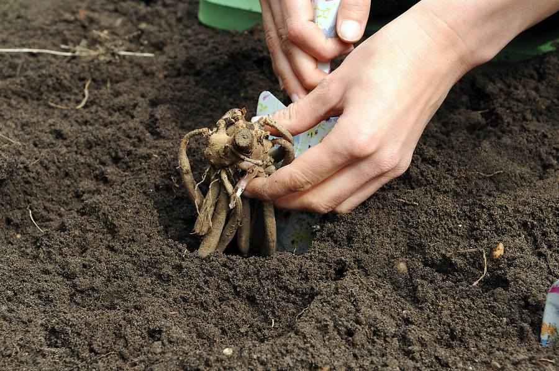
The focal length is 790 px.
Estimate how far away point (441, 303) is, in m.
0.53
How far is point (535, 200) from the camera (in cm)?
58.1
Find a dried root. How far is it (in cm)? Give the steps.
Location: (235, 168)
Edges: (222, 251), (243, 108)
Size in pixels = √((243 − 222)² + (251 − 108)²) = 145 px
True size ≈ 10.5 cm
Depth = focal length × true size ÷ size in pixels = 790 × 10.5 ÷ 145 = 57.2 cm
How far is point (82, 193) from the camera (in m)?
0.65
